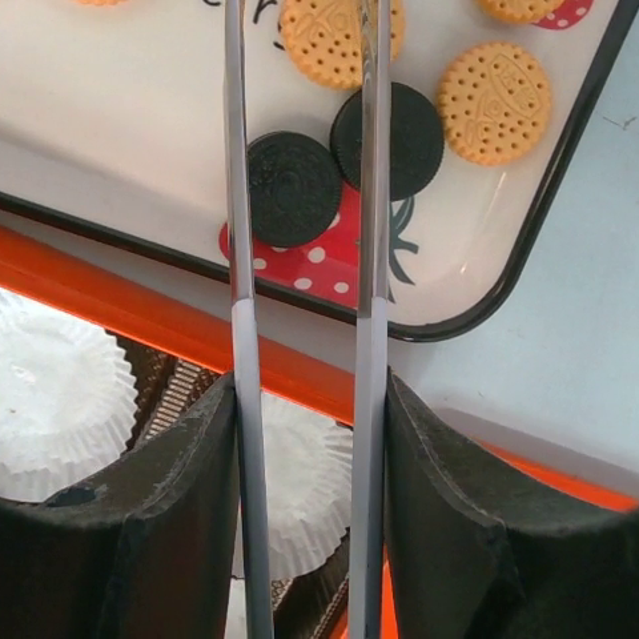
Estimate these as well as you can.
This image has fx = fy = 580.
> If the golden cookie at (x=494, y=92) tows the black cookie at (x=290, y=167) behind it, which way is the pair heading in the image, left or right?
right
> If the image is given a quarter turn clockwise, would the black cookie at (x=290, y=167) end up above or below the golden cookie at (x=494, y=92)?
above
